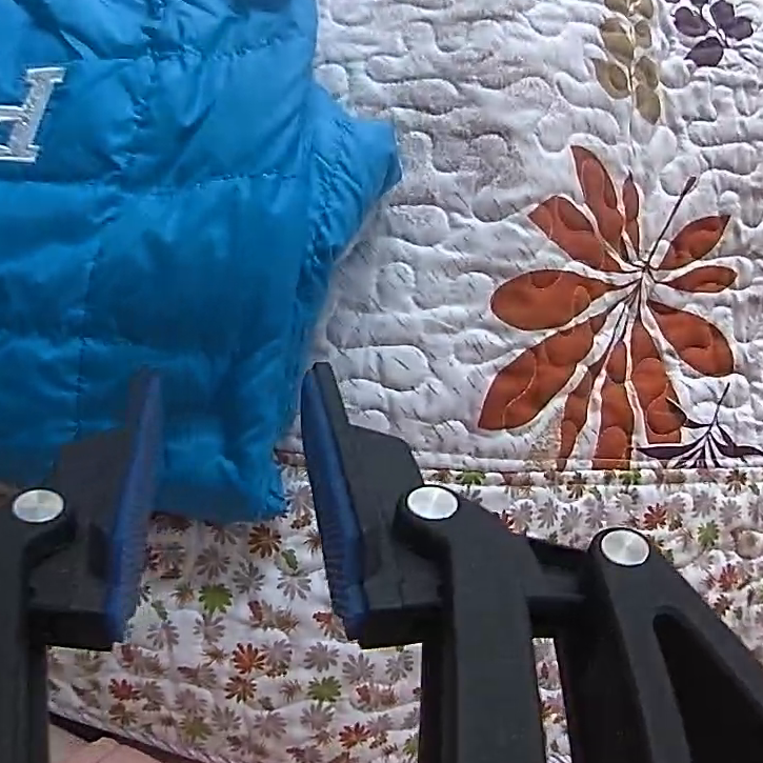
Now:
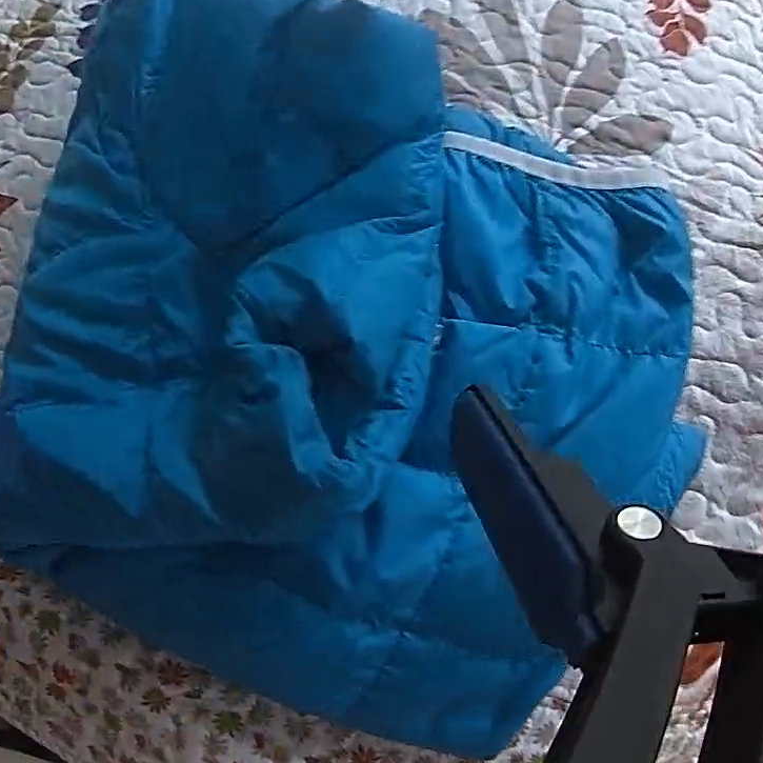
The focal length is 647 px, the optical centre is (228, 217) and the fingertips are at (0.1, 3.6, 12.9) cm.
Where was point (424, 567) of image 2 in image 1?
[79, 265]
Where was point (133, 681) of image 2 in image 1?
out of view
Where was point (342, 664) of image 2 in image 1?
[38, 389]
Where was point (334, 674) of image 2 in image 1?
[36, 403]
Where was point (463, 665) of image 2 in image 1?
[155, 365]
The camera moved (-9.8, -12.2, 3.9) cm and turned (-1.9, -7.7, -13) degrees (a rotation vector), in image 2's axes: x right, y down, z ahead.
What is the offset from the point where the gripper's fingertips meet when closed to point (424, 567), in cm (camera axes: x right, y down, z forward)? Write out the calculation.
Same point in image 1: (79, 265)
Lens distortion: too large to triangulate
Depth ≈ 20.2 cm
Right of the camera ≈ 7.1 cm
Down from the camera ≈ 12.7 cm
Offset = (right, down, depth) − fingertips = (7.1, 12.7, 20.2) − (0.1, 3.6, 12.9) = (7.0, 9.1, 7.3) cm
Between the fingers? no
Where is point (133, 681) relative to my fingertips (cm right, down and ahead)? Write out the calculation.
Same point in image 1: out of view, so can't triangulate
Depth ≈ 24.6 cm
Right of the camera ≈ -4.5 cm
Down from the camera ≈ 21.9 cm
Offset = (right, down, depth) − fingertips = (-4.5, 21.9, 24.6) − (0.1, 3.6, 12.9) = (-4.6, 18.3, 11.7) cm
Between the fingers? no
